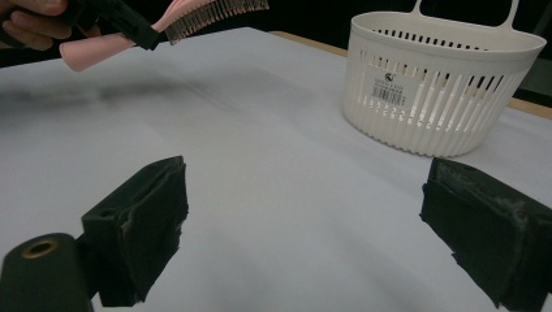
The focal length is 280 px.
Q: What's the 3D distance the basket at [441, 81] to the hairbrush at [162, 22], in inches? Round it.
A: ~11 inches
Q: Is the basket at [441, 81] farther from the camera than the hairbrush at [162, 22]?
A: No
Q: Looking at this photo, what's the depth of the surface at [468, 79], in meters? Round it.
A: Close to 0.22 meters.
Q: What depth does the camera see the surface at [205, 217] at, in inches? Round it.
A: That's 8 inches.
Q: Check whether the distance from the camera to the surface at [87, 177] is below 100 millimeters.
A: No
